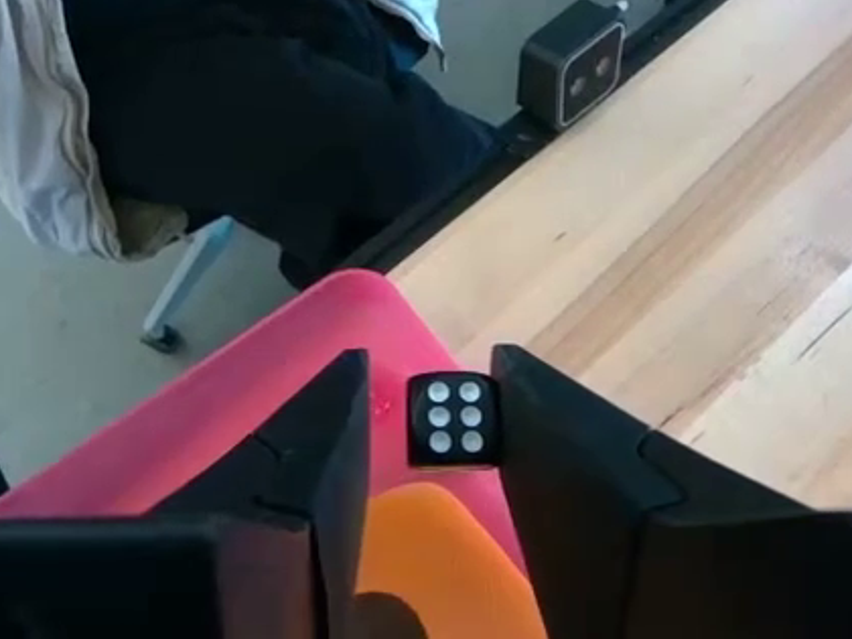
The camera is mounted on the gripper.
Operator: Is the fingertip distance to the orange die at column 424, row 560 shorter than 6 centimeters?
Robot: yes
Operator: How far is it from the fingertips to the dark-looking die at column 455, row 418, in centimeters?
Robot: 1.1
